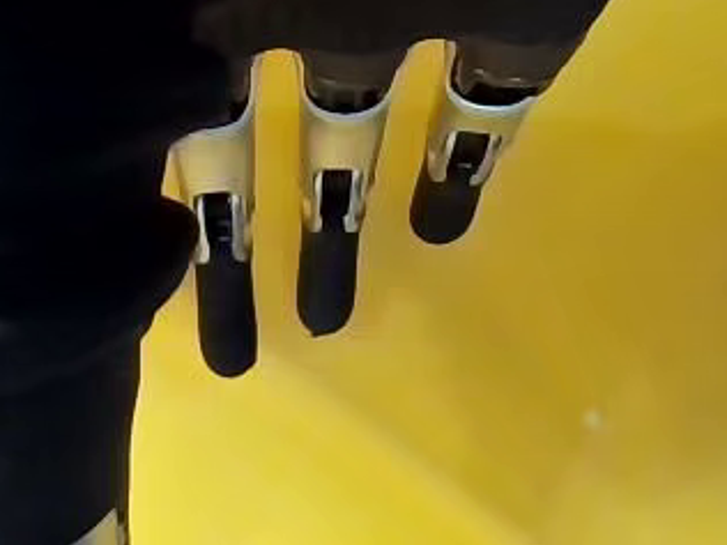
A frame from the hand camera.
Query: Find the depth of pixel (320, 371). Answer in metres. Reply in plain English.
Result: The depth of pixel (320, 371) is 0.173 metres.
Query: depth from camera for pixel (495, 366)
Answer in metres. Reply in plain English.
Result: The camera is separated from pixel (495, 366) by 0.192 metres.
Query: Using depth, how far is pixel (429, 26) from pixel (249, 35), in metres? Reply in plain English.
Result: The distance separating pixel (429, 26) and pixel (249, 35) is roughly 0.023 metres.
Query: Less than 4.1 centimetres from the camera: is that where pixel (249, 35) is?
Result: No.
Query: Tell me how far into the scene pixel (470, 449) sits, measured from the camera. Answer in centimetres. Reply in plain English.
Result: The estimated depth of pixel (470, 449) from the camera is 19.4 centimetres.
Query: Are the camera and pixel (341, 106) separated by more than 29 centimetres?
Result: No.
